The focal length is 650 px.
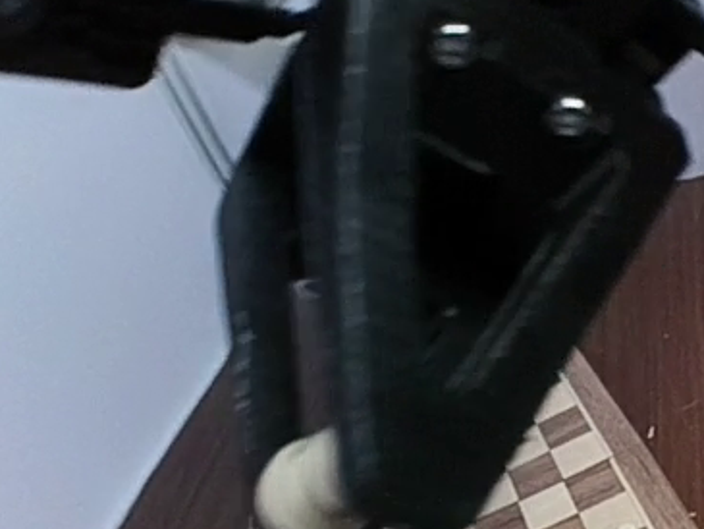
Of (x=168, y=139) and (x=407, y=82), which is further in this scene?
(x=168, y=139)

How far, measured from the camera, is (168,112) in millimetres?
879

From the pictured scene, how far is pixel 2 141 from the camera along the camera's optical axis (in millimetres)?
652

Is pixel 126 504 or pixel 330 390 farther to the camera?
pixel 126 504

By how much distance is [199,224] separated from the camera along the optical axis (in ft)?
2.886

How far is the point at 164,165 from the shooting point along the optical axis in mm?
851

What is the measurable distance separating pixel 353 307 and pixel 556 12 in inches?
2.50

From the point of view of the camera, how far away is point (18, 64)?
0.109 metres

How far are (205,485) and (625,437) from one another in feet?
1.328

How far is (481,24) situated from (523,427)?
0.057 metres

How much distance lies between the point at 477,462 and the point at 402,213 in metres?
0.030

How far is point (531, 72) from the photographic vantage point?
0.091m

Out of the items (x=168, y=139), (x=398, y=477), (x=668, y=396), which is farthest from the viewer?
(x=168, y=139)

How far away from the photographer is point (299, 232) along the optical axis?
11.9 centimetres

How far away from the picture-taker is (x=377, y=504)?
0.064m

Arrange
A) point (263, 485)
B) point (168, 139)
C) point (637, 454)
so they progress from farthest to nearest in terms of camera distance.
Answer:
point (168, 139), point (637, 454), point (263, 485)

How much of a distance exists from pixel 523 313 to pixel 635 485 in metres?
0.312

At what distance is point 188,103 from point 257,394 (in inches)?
33.88

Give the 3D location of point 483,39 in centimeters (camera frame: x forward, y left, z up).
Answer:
(8.9, -1.8, 3.3)

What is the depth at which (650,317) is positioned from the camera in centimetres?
48.6

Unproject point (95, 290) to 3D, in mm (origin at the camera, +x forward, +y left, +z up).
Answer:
(712, 296, -26)

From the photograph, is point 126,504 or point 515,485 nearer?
point 515,485

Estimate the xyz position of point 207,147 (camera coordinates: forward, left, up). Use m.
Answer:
(0.915, 0.210, 0.167)
